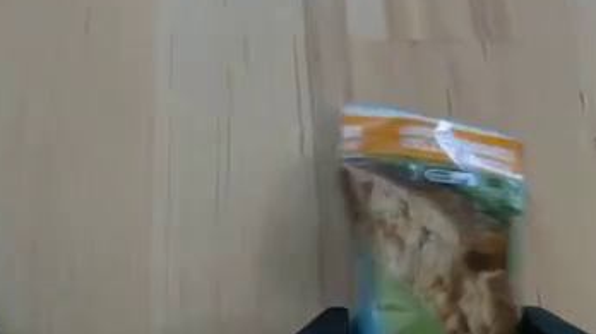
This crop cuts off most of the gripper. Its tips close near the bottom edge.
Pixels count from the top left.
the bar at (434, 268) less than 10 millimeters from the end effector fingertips No
